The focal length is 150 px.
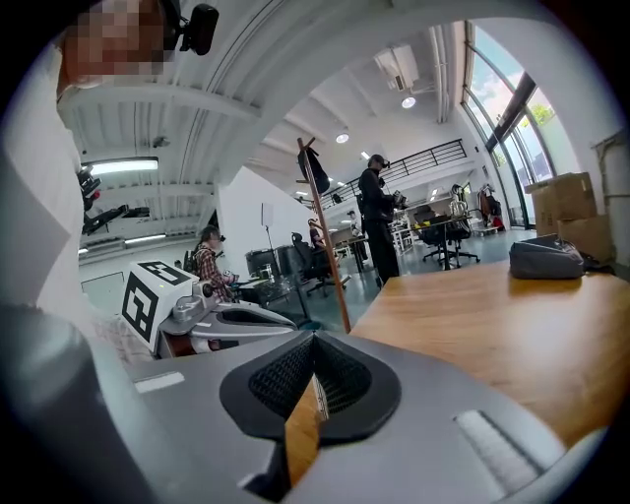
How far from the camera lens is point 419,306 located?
0.447 metres

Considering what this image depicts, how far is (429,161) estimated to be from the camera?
4477mm

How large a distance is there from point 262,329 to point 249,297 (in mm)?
1376

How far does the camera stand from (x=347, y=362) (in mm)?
66

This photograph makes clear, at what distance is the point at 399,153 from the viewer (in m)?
4.872

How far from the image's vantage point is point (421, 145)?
170.45 inches

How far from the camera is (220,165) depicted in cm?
215.4

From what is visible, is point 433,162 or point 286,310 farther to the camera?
point 433,162

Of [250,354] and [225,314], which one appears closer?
[250,354]

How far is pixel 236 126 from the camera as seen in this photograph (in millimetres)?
1507

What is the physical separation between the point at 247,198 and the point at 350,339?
3.520 meters

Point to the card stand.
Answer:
(318, 395)

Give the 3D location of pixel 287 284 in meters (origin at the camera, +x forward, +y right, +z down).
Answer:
(1.465, -0.276, 0.310)

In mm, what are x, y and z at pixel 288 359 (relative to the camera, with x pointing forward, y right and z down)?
(71, -15, 58)

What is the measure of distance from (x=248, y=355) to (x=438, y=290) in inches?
27.82

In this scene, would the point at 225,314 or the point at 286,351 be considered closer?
the point at 286,351

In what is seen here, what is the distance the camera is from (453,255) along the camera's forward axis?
2.020 metres

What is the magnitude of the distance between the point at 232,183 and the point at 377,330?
3.457 m
